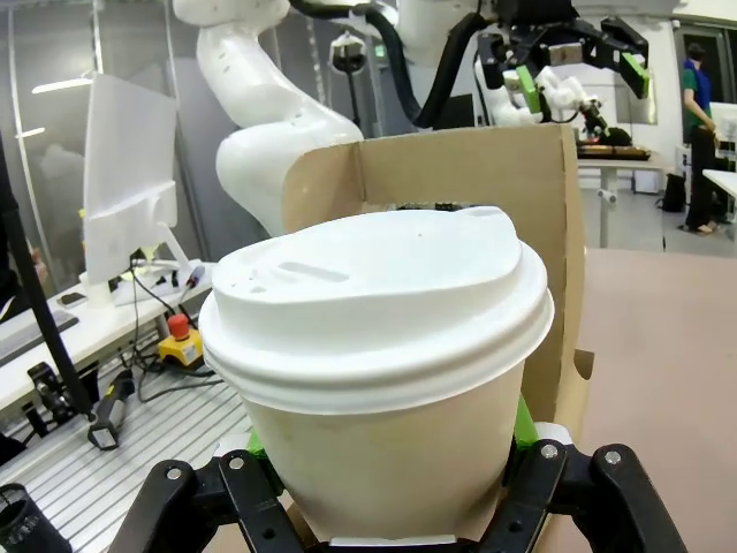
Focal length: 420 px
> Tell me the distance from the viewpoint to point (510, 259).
It's roughly 0.081 meters from the lens.
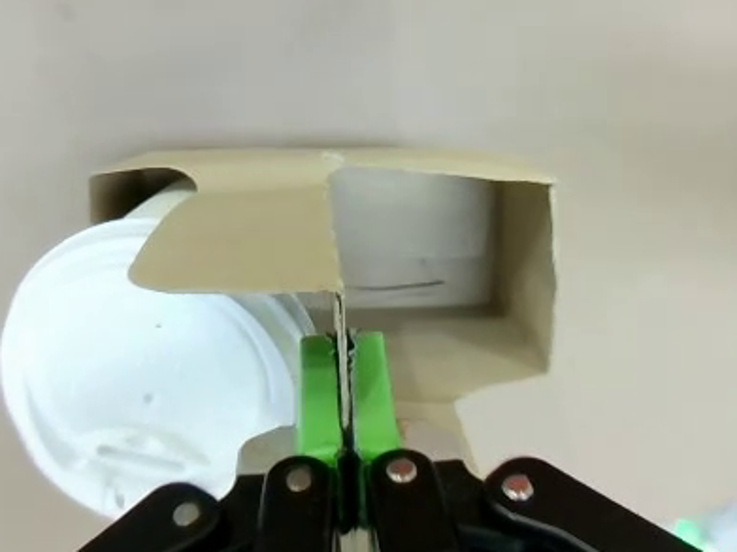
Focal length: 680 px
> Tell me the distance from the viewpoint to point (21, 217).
It's roughly 0.389 meters from the lens.
